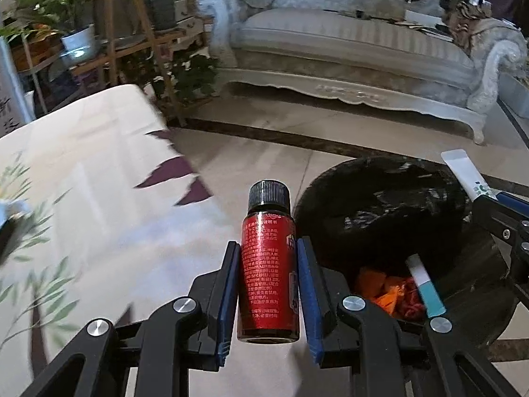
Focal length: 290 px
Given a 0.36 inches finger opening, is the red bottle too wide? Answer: yep
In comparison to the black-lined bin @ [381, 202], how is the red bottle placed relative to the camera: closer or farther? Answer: closer
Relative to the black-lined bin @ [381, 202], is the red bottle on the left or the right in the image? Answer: left
